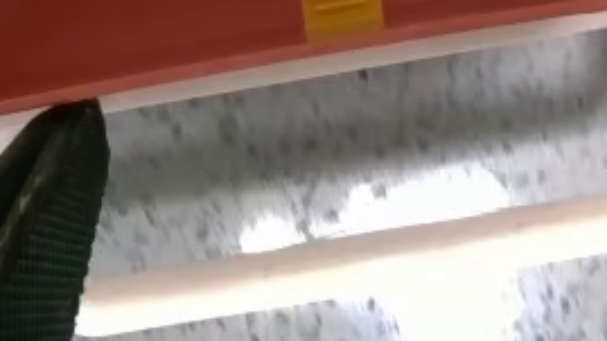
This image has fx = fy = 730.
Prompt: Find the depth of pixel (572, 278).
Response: Around 20.0 cm.

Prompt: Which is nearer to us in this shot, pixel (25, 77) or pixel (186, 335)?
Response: Pixel (25, 77) is the nearer one.

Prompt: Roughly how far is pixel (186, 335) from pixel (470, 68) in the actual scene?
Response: Approximately 10.6 cm.

